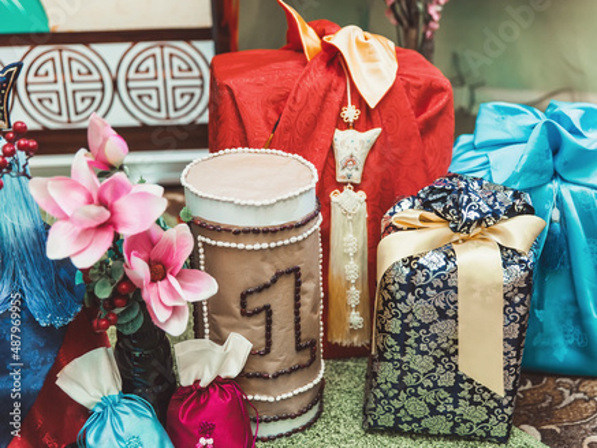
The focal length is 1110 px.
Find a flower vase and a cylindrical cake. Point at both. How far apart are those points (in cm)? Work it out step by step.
Flower vase: pixel (146, 364), depth ≈ 108.2 cm
Cylindrical cake: pixel (264, 275), depth ≈ 108.6 cm
Difference in the image plane ≈ 14.4 cm
Depth difference = 108.6 - 108.2 = 0.4 cm
Total distance = sqrt(difference in the image plane^2 + depth difference^2) = sqrt(14.4^2 + 0.4^2) = 14.4 cm
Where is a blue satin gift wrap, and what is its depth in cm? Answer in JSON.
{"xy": [578, 230], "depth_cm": 121.7}
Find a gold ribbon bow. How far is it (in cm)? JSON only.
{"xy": [469, 280], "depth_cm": 108.9}
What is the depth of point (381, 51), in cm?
122.1
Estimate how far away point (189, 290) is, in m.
1.003
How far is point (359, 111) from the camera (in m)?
1.198
